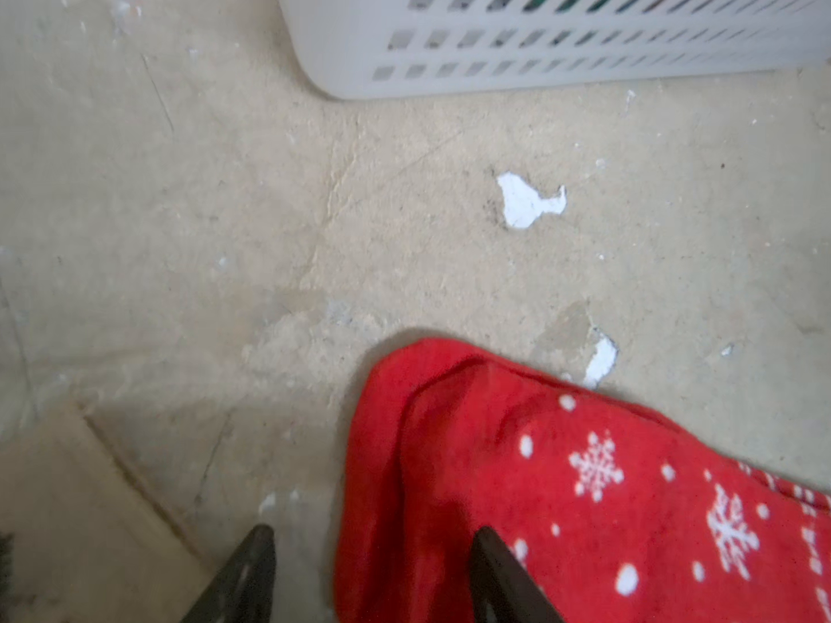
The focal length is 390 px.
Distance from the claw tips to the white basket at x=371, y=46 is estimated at 5in.
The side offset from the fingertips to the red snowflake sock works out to 4in right.
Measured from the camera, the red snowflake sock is 4in away.
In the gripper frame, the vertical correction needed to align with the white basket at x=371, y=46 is 4in up.
